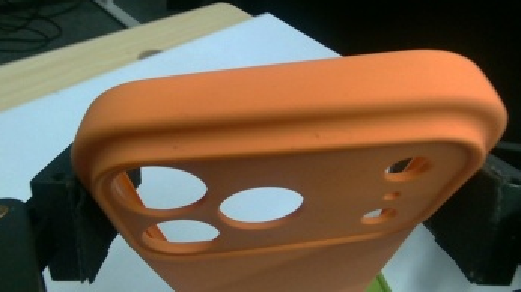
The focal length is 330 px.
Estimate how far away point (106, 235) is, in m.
0.081
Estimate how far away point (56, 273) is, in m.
0.073
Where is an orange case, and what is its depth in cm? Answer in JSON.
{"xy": [294, 157], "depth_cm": 5.6}
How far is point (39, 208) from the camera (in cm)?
6.8
